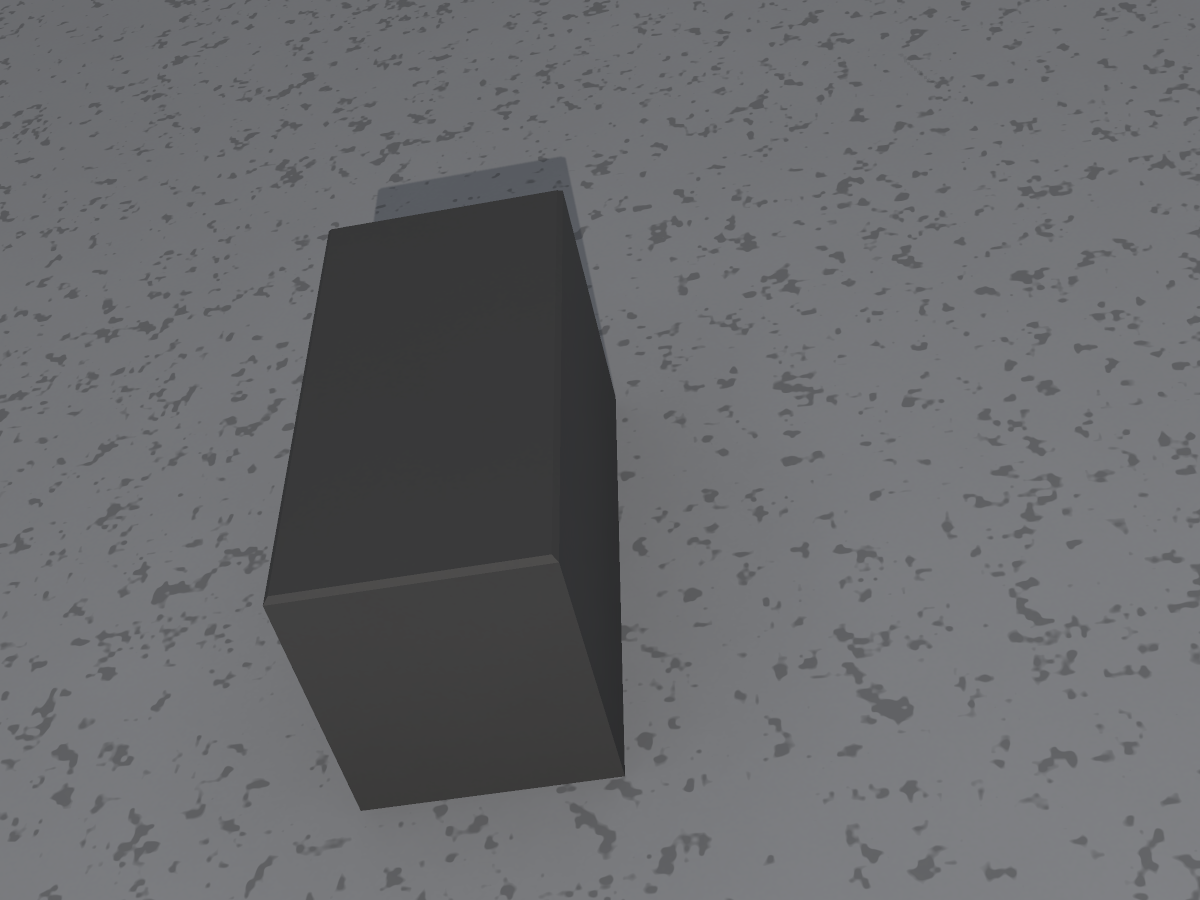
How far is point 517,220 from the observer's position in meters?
0.282

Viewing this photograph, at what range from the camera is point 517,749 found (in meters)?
0.251

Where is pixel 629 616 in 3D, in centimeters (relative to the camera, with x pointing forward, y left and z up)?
(27.9, -0.5, -2.6)

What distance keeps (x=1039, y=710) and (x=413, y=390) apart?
99 mm

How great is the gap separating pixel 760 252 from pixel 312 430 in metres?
0.118

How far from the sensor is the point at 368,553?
0.233 metres

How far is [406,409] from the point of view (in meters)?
0.253

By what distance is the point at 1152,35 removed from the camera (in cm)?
36.8

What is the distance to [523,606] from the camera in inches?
9.10

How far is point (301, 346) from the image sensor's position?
348 mm

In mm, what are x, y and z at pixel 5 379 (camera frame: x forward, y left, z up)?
(359, 119, 14)

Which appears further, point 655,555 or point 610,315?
point 610,315

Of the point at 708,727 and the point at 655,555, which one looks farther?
the point at 655,555

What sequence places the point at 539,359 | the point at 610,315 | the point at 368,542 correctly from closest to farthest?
the point at 368,542, the point at 539,359, the point at 610,315

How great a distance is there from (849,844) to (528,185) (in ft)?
0.584

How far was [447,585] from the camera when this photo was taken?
228mm

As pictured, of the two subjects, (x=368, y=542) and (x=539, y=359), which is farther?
(x=539, y=359)

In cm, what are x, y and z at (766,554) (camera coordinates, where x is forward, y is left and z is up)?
(28.3, -2.6, -1.6)

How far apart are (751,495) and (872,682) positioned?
0.045 metres

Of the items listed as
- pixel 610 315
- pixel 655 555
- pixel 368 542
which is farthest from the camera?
pixel 610 315

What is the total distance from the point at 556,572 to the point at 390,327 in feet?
0.194

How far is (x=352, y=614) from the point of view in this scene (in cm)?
23.2

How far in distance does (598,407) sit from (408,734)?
0.067m
